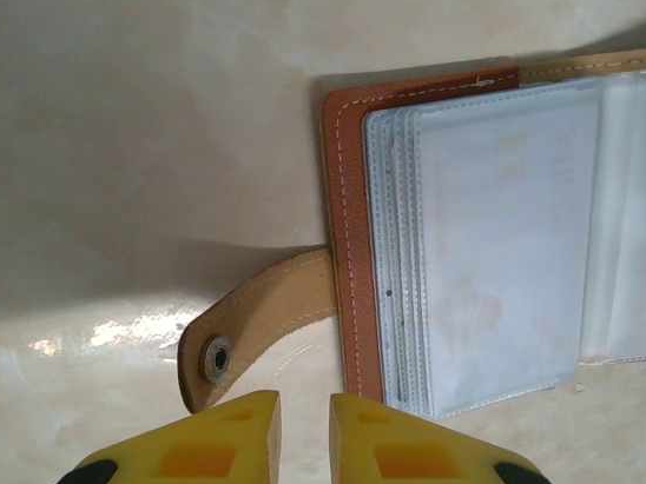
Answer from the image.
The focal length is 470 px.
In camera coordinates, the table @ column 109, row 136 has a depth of 10.4 centimetres.
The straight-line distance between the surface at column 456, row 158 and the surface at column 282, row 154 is 4.5 centimetres.
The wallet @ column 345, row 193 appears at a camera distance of 12.2 centimetres.
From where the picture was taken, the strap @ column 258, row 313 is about 11.9 centimetres away.
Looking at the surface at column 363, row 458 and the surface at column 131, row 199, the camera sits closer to the surface at column 363, row 458.
